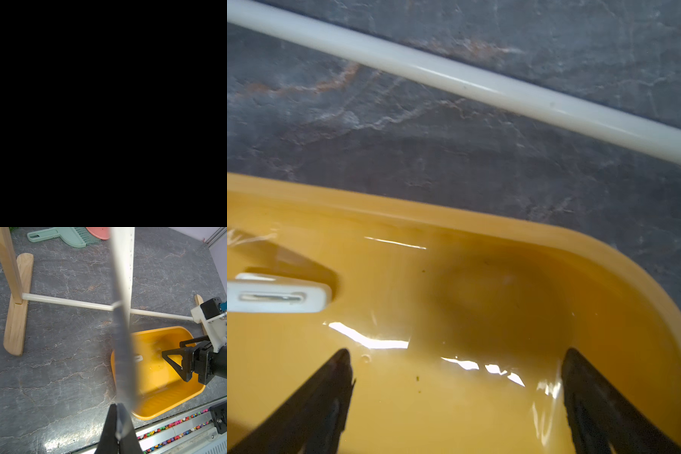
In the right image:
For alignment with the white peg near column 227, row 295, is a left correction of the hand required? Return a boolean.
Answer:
True
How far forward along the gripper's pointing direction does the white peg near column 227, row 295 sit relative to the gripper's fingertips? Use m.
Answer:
Close to 0.039 metres.
